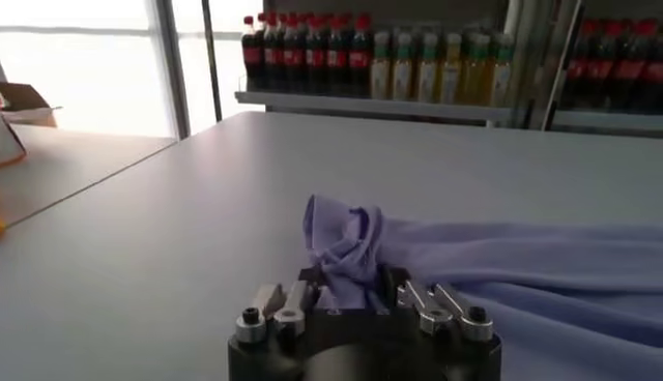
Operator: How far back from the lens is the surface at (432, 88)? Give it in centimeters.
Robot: 105.7 cm
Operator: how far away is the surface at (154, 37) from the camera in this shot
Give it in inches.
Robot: 71.9 in
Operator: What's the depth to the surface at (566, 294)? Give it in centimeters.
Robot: 23.6 cm
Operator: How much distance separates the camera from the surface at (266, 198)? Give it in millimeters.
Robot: 315 mm
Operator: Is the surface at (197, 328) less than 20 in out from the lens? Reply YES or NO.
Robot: YES
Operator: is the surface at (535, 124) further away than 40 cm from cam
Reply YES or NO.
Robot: YES
